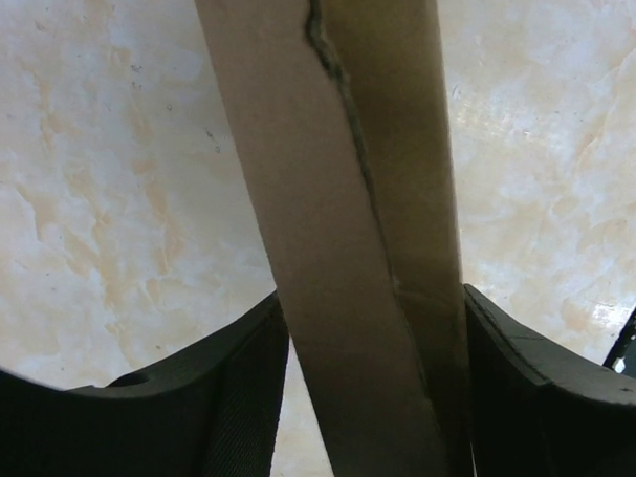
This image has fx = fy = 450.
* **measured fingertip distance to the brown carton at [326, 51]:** 0.093 meters
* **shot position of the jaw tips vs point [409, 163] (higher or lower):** lower
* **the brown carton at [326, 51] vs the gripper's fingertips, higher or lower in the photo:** higher
